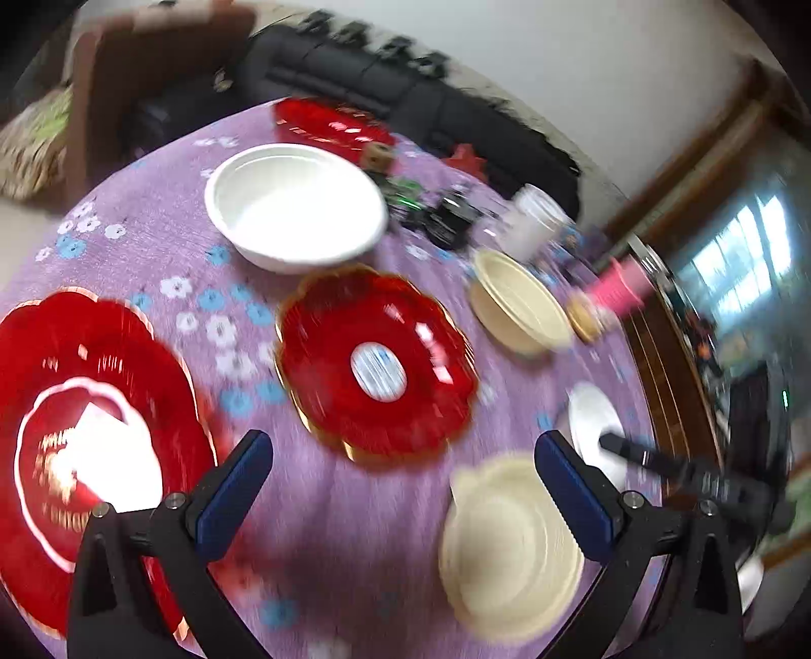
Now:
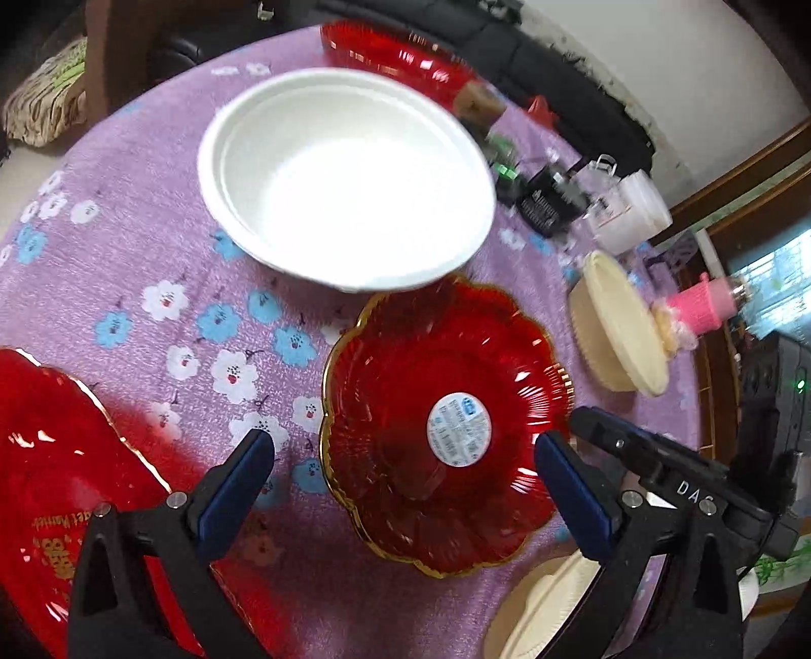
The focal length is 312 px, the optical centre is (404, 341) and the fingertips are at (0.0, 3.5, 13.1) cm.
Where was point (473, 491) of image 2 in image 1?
[394, 412]
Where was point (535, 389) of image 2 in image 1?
[435, 341]
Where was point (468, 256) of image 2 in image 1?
[362, 246]
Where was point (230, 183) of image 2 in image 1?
[222, 211]
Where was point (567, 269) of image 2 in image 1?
[468, 270]
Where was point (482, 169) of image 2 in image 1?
[375, 198]
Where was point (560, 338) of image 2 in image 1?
[459, 312]
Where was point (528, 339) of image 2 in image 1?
[425, 308]
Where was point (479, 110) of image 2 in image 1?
[377, 160]
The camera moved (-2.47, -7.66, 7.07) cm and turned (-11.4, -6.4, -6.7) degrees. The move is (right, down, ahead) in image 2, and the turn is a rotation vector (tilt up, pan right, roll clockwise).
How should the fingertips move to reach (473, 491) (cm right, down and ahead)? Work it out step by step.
Match in image 1: (394, 412)
Lens distortion: too large to triangulate
Depth by eye ≈ 16.2 cm
Right of the camera ≈ 4.0 cm
Down from the camera ≈ 8.7 cm
From the fingertips = (right, down, depth) - fingertips = (4.0, 8.7, 16.2) - (0.0, 3.5, 13.1) = (4.0, 5.2, 3.1) cm
Between the fingers? no
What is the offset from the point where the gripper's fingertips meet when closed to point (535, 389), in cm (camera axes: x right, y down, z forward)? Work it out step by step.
Match in image 1: (435, 341)
Lens distortion: small
With the camera's turn undone = (435, 341) rotated by (11.4, 6.4, 6.7) degrees = (475, 284)
Shift in y = 284 - 389 = -105 px
Pixels from centre = 284 - 341 = -57 px
Depth = (focal length · move down - pixels from centre · move ahead) / shift = (312 · (-7.66) - (-57) · 7.07) / (-105) = (-2389.92 - (-402.99)) / (-105) = -1986.93 / (-105) = 18.9 cm
Right of the camera ≈ 8.6 cm
Down from the camera ≈ 3.2 cm
From the fingertips = (right, down, depth) - fingertips = (8.6, 3.2, 18.9) - (0.0, 3.5, 13.1) = (8.6, -0.3, 5.8) cm
Between the fingers? no
